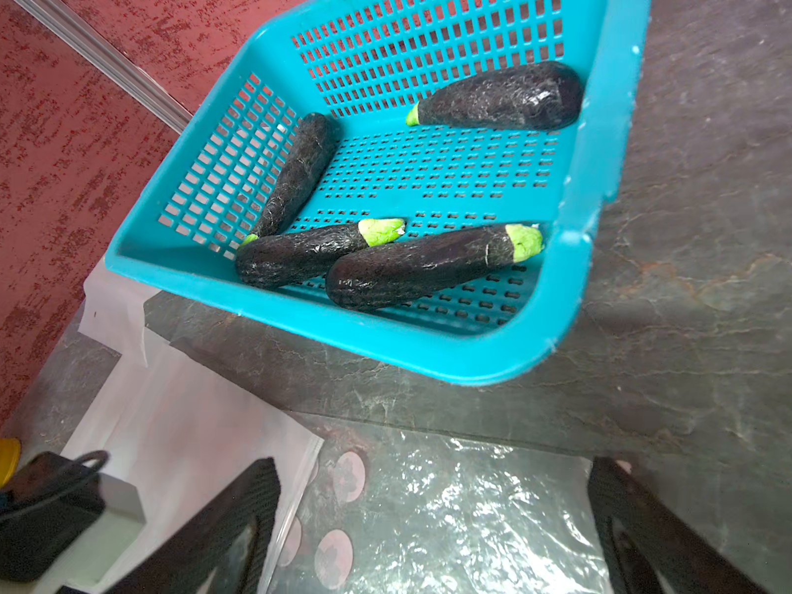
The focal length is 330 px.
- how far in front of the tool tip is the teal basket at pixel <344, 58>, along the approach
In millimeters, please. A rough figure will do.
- About 311mm
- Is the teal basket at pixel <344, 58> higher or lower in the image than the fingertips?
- Higher
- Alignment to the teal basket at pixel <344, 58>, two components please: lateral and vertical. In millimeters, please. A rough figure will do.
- 86mm to the left, 131mm up
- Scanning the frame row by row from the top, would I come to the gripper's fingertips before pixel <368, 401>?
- No
